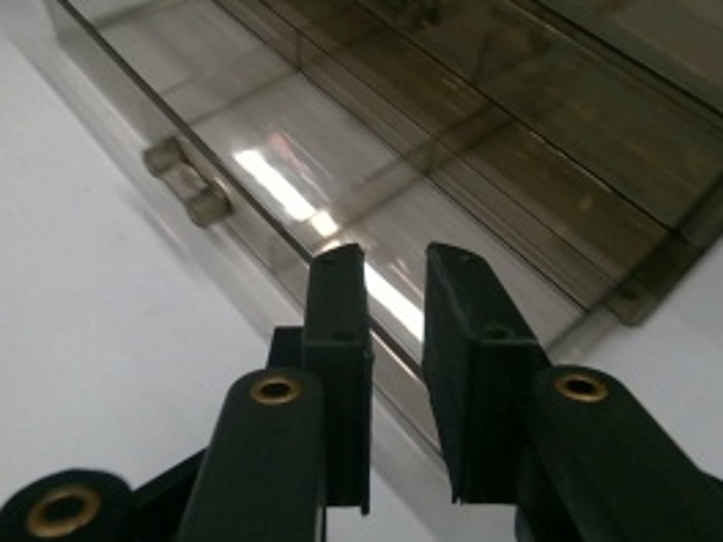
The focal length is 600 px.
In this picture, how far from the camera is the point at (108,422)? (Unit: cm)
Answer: 15.0 cm
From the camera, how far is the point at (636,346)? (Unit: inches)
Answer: 7.1 in
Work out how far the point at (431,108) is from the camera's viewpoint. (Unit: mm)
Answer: 230 mm
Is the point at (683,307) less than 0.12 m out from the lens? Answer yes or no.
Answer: no
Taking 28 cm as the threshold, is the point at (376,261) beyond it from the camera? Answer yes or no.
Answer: no
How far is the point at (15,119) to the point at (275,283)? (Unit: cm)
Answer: 11.7 cm
